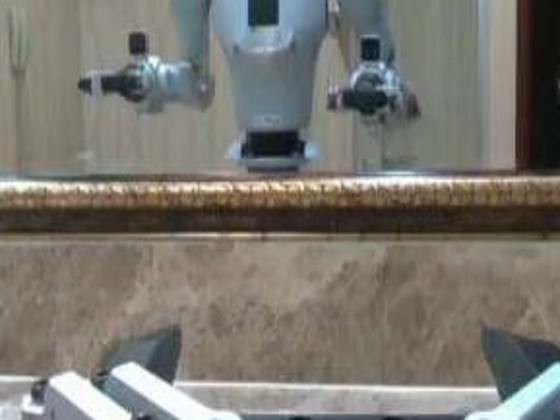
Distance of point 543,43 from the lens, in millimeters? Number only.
1549
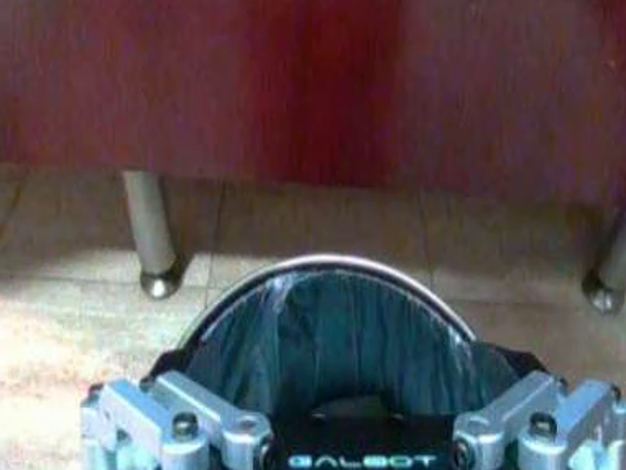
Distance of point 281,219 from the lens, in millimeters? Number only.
752
